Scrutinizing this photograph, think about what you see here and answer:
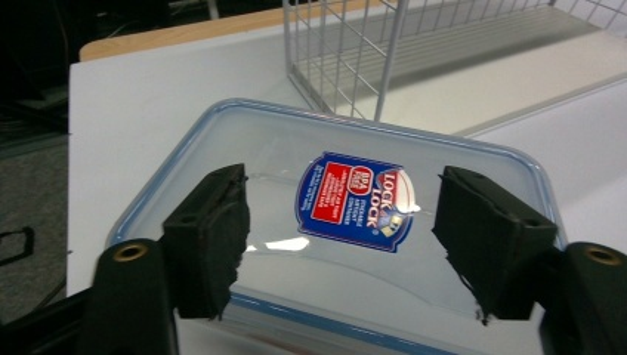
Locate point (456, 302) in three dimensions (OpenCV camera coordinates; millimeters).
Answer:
(84, 74, 188)

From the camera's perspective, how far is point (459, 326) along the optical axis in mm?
180

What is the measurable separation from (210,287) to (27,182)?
1.28 metres

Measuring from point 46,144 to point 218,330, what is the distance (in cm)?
130.2

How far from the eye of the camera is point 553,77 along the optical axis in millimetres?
328

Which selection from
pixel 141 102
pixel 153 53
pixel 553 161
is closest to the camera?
pixel 553 161

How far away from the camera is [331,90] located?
301mm

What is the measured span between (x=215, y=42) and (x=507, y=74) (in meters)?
0.33

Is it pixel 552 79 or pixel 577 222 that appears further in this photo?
pixel 552 79

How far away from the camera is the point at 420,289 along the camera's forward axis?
19.3cm

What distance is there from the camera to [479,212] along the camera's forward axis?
0.08 metres

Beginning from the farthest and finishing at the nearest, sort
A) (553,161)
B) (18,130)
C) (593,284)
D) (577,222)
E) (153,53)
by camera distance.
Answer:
1. (18,130)
2. (153,53)
3. (553,161)
4. (577,222)
5. (593,284)

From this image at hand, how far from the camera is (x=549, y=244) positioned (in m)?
0.07

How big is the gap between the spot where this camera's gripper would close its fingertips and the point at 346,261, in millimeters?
102

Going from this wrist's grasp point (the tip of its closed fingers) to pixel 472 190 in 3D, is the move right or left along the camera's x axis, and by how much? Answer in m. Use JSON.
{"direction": "right", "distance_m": 0.033}

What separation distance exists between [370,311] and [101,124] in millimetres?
275

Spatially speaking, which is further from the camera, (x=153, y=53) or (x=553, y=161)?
(x=153, y=53)

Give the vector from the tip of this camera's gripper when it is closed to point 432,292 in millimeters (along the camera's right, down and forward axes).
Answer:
(62, 61, 78)

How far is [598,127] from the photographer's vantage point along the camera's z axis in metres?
0.29

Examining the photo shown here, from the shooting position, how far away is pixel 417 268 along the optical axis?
202mm

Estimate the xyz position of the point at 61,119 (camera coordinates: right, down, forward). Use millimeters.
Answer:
(-863, -201, 1088)

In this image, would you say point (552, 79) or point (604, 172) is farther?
point (552, 79)

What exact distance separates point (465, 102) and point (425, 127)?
0.190ft

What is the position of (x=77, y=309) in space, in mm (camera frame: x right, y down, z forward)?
(-45, 25, 61)

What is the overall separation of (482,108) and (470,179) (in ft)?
0.79

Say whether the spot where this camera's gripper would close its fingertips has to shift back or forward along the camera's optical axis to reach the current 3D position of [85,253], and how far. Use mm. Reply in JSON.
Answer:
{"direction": "forward", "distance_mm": 92}

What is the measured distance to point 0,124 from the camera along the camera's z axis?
1.07 meters
